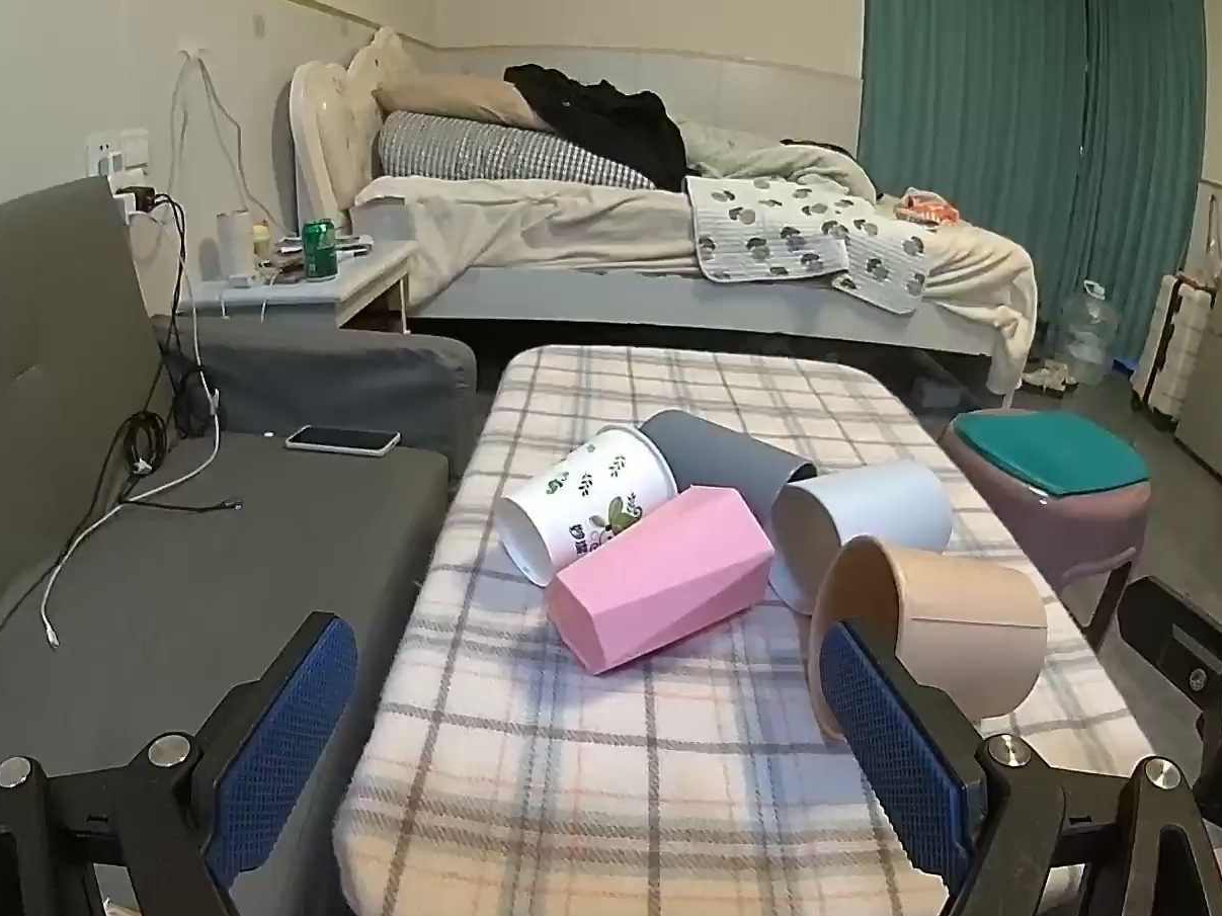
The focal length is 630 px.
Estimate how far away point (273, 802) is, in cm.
6.9
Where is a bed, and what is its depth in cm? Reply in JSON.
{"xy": [661, 234], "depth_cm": 150.7}
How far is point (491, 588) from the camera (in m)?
0.329
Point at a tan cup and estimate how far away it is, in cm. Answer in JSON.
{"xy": [955, 629], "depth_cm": 20.3}
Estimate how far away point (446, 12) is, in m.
2.418
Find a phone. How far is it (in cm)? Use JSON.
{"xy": [342, 438], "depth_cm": 86.7}
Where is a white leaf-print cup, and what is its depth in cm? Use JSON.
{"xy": [585, 497], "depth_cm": 31.9}
